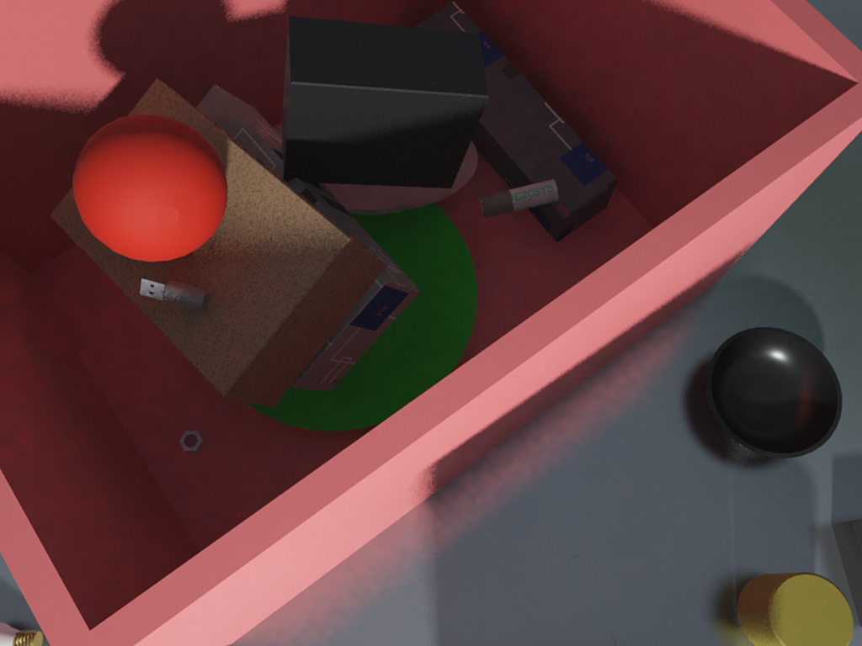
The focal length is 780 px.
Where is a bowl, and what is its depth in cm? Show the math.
Pixel: (774, 393)
Opposite edges: (710, 361), (837, 424)
Apparent span = sqrt((837 - 710)^2 + (424 - 361)^2) = 142 px
Physical span: about 8.6 cm
Depth = focal length * physical span / apparent span = 780 * 8.6 / 142 = 47.2 cm
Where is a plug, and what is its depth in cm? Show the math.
Pixel: (175, 293)
Opposite edges: (141, 283), (208, 302)
Apparent span = sqrt((208 - 141)^2 + (302 - 283)^2) = 70 px
Physical span: about 3.3 cm
Depth = focal length * physical span / apparent span = 780 * 3.3 / 70 = 36.8 cm
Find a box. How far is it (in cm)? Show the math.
Pixel: (379, 103)
Opposite edges: (284, 98), (482, 111)
Apparent span = sqrt((482 - 284)^2 + (111 - 98)^2) = 198 px
Physical span: about 9.8 cm
Depth = focal length * physical span / apparent span = 780 * 9.8 / 198 = 38.6 cm
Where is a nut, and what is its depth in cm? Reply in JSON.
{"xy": [185, 440], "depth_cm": 49.8}
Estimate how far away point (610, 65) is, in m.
0.48
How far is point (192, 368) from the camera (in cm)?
51.8
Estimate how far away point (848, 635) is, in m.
0.42
